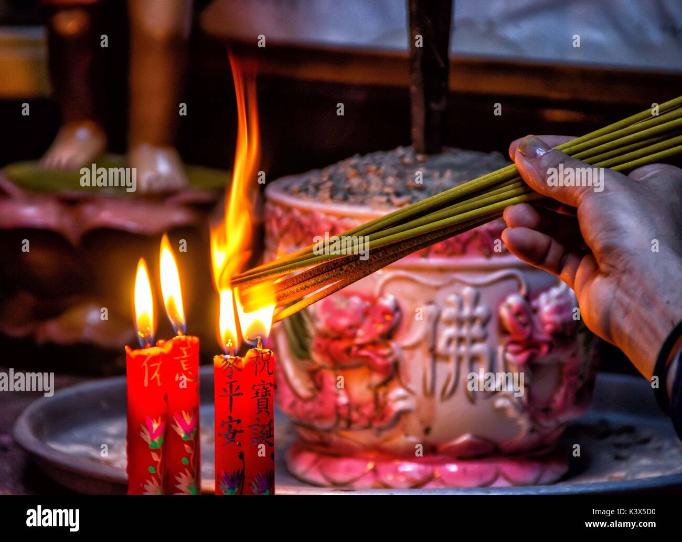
[INFO] the red candle at 179,386 depth estimate: 32.1 in
[INFO] depth to the ceramic incense burner: 41.0 in
[INFO] the surface at 483,427 depth: 41.5 in
[INFO] Euclidean distance the red candle at 179,386 to the ceramic incense burner at 424,344: 10.4 in
